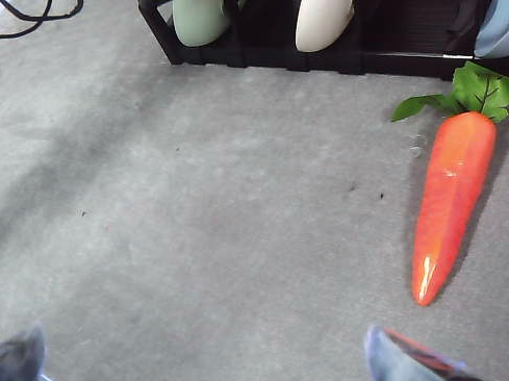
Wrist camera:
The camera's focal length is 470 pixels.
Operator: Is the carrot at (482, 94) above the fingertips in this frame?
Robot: yes
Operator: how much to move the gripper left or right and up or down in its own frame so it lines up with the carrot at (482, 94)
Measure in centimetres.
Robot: 19.8 right, then 5.3 up
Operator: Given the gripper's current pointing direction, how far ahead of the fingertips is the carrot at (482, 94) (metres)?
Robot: 0.242
